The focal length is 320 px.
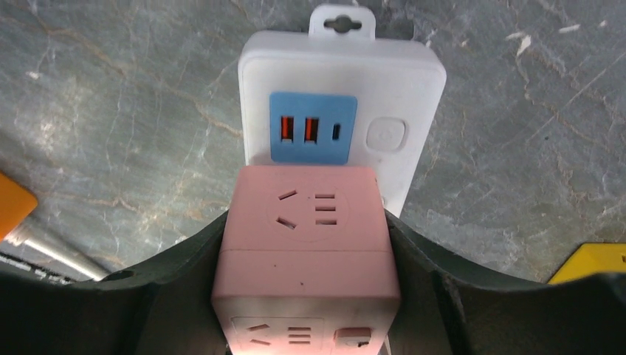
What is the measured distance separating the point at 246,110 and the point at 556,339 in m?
0.111

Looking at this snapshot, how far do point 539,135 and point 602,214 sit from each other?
0.093m

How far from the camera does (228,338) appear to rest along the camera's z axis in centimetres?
10.9

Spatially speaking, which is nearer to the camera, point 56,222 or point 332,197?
point 332,197

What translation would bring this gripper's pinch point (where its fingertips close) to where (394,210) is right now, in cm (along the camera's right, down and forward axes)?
(4.3, -0.1, 0.9)

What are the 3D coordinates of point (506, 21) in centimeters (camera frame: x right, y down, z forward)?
(8.2, -6.6, 13.3)

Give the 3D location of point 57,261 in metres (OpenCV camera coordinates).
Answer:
(-0.191, 0.062, 0.238)

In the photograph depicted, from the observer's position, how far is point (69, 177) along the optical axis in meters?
0.185

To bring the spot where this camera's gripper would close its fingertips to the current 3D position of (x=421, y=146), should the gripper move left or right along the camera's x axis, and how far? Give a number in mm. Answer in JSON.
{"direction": "right", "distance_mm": 49}

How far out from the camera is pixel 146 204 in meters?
0.200

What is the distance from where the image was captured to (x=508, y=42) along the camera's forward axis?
138mm

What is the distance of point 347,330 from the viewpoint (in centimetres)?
10.6

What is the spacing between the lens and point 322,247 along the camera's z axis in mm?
106

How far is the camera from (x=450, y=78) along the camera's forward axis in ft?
0.486

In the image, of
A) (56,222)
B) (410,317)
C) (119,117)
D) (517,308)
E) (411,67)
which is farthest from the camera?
(56,222)

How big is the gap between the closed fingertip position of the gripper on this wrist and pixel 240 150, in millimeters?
55

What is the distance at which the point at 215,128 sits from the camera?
165 mm

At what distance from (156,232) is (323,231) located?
0.505ft

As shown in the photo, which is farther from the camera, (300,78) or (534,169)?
(534,169)

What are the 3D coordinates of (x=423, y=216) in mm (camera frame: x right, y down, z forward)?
(73, 25, 208)

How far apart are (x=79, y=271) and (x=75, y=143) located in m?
0.131

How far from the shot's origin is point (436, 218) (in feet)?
0.687

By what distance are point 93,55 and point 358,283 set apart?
14.8 cm

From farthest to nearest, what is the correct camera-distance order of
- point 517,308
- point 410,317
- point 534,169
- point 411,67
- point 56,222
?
point 56,222 → point 534,169 → point 411,67 → point 410,317 → point 517,308

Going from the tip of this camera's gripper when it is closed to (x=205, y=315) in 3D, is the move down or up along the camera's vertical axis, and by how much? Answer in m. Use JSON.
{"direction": "down", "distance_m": 0.023}

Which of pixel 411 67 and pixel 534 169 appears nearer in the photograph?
pixel 411 67

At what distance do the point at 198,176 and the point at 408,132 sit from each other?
4.71 inches
